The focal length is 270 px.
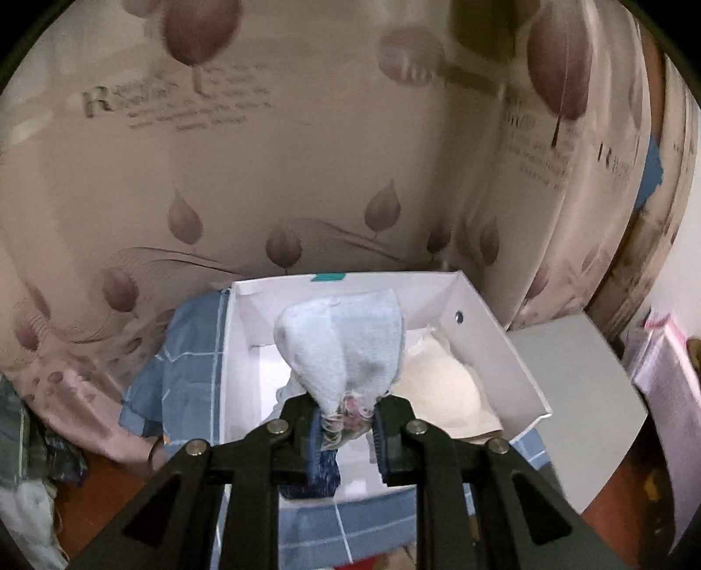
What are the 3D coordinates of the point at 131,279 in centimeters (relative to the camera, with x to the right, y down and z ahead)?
(-33.8, -3.6, 32.3)

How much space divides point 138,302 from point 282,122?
35.2 cm

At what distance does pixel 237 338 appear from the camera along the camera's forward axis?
0.265 metres

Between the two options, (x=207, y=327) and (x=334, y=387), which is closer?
(x=334, y=387)

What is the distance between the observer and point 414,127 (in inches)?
11.20

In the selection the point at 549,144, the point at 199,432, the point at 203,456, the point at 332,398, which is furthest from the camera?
the point at 199,432

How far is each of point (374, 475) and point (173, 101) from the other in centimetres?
47.1

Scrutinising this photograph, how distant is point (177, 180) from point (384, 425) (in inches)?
14.02

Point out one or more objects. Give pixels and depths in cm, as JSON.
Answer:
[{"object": "white box", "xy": [517, 373], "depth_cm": 23.9}, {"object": "curtain", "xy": [307, 145], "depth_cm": 28.5}]

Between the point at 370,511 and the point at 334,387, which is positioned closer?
the point at 334,387

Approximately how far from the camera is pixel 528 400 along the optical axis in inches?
8.73

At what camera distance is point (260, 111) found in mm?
237

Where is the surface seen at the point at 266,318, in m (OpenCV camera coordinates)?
(-0.096, 0.019, 0.310)

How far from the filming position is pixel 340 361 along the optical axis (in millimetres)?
101

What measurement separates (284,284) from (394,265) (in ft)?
0.853

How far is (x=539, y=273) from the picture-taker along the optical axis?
1.302ft

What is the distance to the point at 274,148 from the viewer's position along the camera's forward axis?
11.02 inches

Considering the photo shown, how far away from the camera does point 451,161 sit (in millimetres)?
332
